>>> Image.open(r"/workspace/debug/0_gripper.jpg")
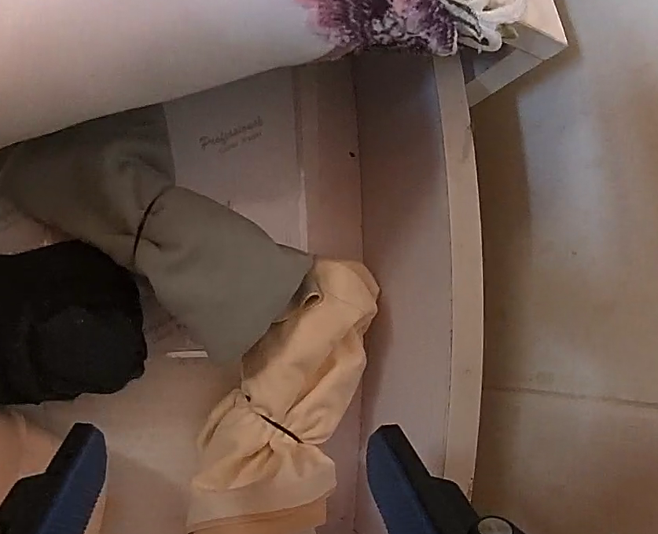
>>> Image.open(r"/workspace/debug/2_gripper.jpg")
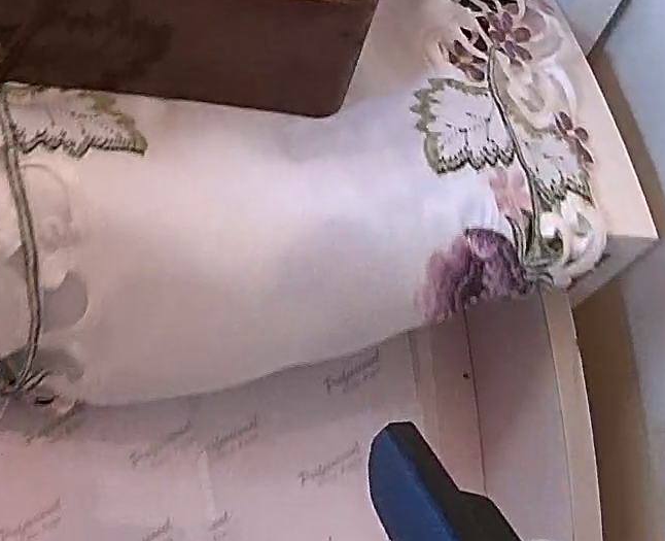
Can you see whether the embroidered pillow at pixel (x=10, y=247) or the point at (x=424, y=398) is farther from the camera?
the point at (x=424, y=398)
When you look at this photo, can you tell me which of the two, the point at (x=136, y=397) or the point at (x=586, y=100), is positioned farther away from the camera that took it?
the point at (x=586, y=100)
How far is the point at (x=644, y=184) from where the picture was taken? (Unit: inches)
12.2 inches
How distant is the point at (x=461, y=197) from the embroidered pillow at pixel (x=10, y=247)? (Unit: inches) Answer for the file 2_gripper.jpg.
6.2 inches
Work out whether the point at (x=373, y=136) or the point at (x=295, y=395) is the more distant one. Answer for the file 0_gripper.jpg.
the point at (x=373, y=136)
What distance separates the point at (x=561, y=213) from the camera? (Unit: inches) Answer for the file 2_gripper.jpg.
9.3 inches
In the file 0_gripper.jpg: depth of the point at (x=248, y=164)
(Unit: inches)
8.9 inches
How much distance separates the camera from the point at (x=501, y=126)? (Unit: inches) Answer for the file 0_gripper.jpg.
10.4 inches
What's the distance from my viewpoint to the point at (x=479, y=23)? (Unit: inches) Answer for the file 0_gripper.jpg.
6.0 inches
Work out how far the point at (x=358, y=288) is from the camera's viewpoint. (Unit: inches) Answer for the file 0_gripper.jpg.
8.3 inches
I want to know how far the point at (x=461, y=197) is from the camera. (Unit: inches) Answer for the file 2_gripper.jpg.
8.8 inches
